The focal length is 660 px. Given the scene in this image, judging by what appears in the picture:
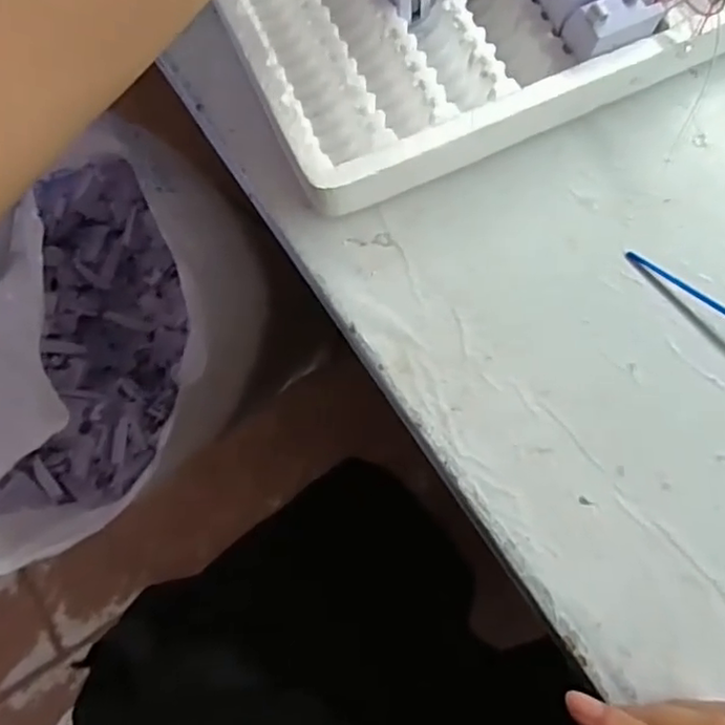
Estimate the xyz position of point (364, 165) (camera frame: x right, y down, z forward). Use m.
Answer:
(0.001, -0.087, 0.279)

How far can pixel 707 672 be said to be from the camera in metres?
0.286

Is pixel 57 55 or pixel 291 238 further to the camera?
pixel 291 238

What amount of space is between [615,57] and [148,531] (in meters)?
0.933

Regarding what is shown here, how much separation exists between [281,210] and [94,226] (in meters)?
0.491

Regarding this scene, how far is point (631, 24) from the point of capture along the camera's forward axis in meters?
0.274

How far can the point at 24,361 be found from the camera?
0.577 meters

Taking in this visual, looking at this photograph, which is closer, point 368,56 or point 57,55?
point 57,55

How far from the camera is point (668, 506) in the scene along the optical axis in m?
0.297

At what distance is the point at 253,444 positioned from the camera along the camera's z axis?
1.073 metres

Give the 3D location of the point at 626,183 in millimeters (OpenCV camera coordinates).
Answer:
(134, -91, 318)

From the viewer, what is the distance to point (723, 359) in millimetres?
306

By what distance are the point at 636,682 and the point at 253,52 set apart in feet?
1.036

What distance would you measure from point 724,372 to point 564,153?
5.13 inches

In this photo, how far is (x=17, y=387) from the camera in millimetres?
587

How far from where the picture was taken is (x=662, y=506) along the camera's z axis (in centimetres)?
29.7

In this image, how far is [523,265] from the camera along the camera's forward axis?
0.311 metres

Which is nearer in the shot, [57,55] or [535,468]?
[57,55]

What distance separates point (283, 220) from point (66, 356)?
18.88 inches

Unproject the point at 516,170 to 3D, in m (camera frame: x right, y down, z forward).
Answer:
(0.078, -0.097, 0.319)

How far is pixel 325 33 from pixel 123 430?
47.4 centimetres
